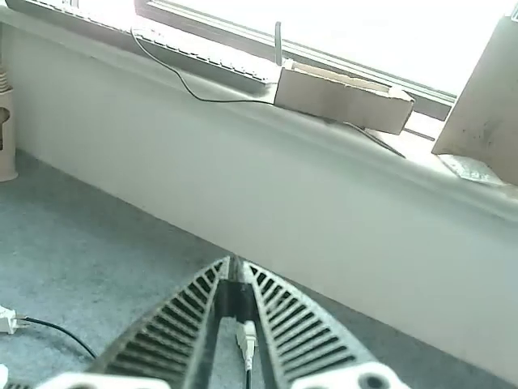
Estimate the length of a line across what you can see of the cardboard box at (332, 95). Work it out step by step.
Physical size ≈ 17.0 cm
Endpoints: (279, 82), (410, 115)
Apparent size = √((410 − 279)² + (115 − 82)²) = 135 px
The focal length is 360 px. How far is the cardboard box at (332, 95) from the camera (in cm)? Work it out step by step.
Distance from the camera = focal length × physical size ÷ apparent size = 360 × 17.0 ÷ 135 = 45.3 cm
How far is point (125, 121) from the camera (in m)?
0.61
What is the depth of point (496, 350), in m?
0.53
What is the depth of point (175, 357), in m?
0.08
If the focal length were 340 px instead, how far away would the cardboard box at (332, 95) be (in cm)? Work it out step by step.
Distance from the camera = focal length × physical size ÷ apparent size = 340 × 17.0 ÷ 135 = 42.8 cm
